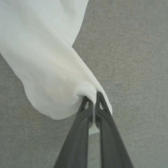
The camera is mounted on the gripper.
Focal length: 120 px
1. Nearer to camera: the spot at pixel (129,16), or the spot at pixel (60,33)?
the spot at pixel (60,33)
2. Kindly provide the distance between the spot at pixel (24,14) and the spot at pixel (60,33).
3.9 cm
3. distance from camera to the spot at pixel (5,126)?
11.7 cm
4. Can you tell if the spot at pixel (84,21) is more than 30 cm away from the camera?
nope
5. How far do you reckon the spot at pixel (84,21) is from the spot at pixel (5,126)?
14.4 cm
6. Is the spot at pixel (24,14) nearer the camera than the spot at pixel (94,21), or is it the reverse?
the spot at pixel (24,14)
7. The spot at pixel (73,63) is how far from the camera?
12.6 cm
